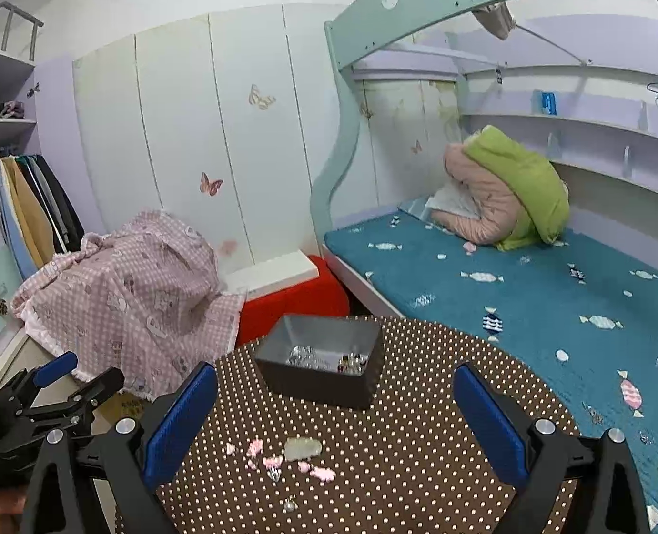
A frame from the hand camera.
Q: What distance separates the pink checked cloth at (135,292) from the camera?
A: I'd estimate 76.4 cm.
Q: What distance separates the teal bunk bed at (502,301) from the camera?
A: I'd estimate 86.3 cm.
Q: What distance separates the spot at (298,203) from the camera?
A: I'd estimate 158.1 cm.
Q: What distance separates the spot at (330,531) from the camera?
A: I'd estimate 18.9 cm.
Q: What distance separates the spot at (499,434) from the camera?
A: I'd estimate 6.6 cm.
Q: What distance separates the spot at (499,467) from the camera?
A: I'd estimate 6.1 cm.
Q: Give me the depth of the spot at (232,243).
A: 152.8 cm from the camera.
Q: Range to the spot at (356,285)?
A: That's 131.5 cm.
